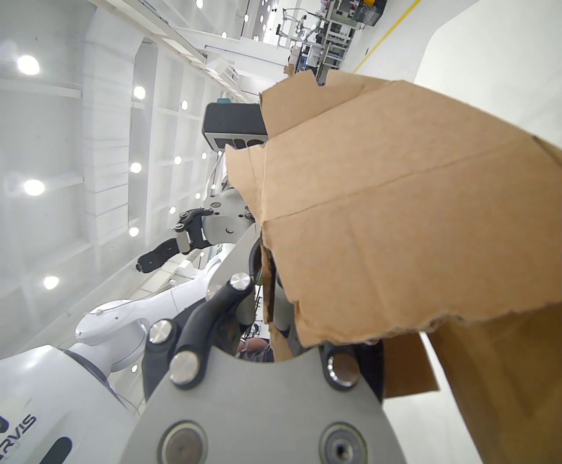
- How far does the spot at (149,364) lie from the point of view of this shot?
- 6.3 cm
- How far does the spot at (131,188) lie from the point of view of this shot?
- 477.9 cm
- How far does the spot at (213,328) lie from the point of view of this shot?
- 6.9 cm
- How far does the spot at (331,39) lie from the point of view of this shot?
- 379.3 cm
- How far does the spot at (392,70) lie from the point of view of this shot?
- 191.0 cm
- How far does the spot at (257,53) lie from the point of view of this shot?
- 455.8 cm
